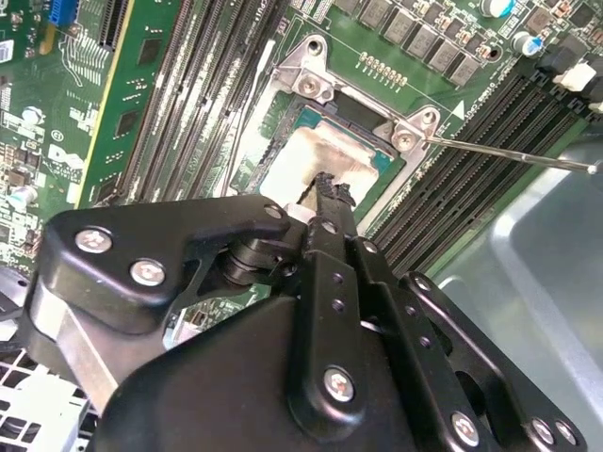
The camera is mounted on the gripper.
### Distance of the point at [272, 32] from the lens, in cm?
13.9

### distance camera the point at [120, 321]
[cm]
6.5

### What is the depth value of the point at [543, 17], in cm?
13.4

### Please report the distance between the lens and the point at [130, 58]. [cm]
12.1

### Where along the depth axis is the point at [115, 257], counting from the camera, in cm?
6.8

